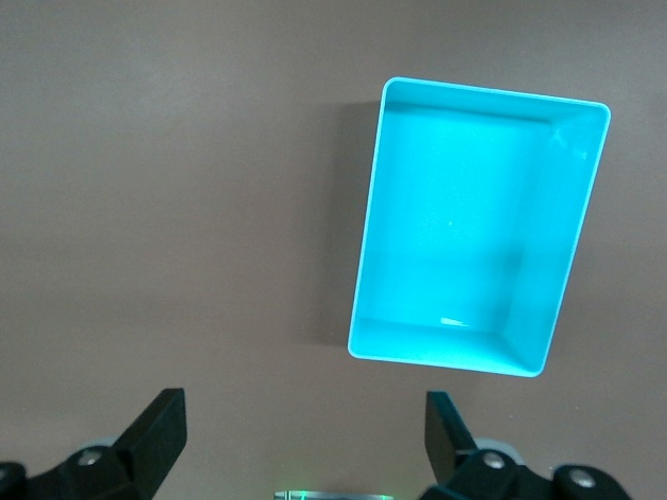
The distance between the camera and the spot at pixel (645, 75) comes out to 50.2 cm.
Between the spot at pixel (263, 443) and the spot at pixel (393, 345), the one that comes first in depth is the spot at pixel (393, 345).
The distance between the lens and the spot at pixel (253, 158) is 53.7 cm.
The estimated depth of the spot at pixel (23, 410) from the camera is 63.2 cm.
The camera is separated from the spot at pixel (222, 30) by 50.1 cm.
The distance of the spot at pixel (253, 158) from the spot at pixel (263, 443) is about 43.5 cm.
The spot at pixel (338, 119) has a depth from the camera of 52.4 cm.
